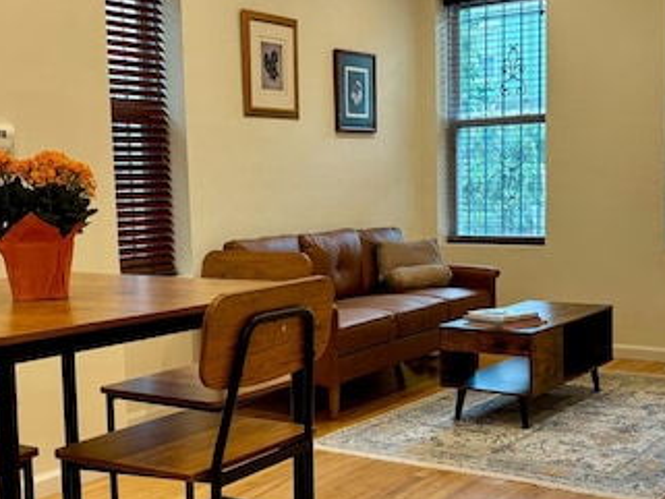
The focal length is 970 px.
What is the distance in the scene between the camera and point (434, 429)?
4271 mm

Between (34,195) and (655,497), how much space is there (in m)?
2.35

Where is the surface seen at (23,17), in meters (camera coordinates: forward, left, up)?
(3.41, 1.07, 0.81)

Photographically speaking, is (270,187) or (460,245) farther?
(460,245)

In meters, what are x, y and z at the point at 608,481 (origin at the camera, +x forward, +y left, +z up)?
(3.50, -1.00, -0.84)

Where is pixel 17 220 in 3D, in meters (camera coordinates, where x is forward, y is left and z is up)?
(2.11, 0.68, 0.06)

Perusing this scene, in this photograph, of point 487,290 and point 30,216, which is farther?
point 487,290

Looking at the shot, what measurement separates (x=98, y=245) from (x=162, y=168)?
43.9 inches

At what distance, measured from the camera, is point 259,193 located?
17.0 ft

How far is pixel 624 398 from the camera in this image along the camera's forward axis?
15.6 ft

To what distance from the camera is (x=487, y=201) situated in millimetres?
6455

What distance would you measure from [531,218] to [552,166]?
1.26ft

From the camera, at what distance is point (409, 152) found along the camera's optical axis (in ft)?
21.2

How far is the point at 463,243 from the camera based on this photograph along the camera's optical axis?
6530 millimetres

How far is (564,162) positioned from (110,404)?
158 inches

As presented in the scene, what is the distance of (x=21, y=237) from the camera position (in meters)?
2.11

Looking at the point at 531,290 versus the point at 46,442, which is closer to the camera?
the point at 46,442

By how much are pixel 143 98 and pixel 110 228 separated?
1099 millimetres

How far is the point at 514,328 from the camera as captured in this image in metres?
4.20

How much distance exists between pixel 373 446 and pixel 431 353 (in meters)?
1.10

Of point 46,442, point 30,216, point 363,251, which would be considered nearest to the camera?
point 30,216

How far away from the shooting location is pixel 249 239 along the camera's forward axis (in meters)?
5.06

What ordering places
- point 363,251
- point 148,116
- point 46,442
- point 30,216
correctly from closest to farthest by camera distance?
point 30,216 → point 46,442 → point 148,116 → point 363,251
